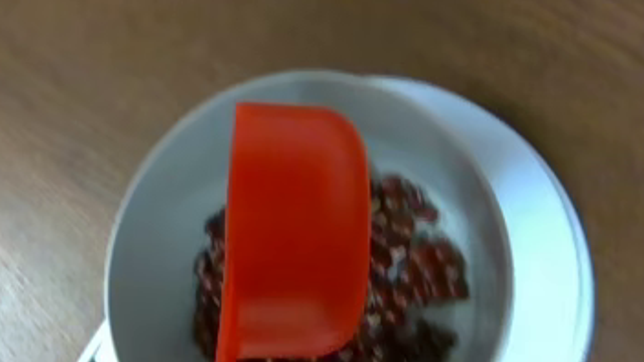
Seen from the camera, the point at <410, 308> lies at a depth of 19.1cm.
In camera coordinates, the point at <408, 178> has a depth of 19.8cm.
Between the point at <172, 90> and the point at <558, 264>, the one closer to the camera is the point at <558, 264>.
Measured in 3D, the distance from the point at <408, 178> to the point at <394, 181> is 0.6cm.
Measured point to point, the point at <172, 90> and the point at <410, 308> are 17.1cm apart.
